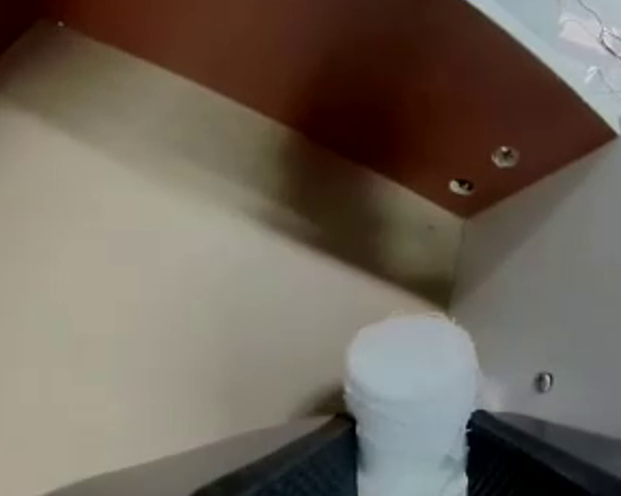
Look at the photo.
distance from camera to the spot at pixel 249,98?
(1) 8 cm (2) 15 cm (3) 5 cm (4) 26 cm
2
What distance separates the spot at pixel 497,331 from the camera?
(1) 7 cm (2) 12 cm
2
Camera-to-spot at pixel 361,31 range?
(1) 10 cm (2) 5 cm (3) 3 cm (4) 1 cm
1
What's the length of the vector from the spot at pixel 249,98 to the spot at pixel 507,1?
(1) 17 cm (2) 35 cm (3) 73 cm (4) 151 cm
4
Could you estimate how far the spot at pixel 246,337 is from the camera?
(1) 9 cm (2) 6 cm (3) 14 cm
3
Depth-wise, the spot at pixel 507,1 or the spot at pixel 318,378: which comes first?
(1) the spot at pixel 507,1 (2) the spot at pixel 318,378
2
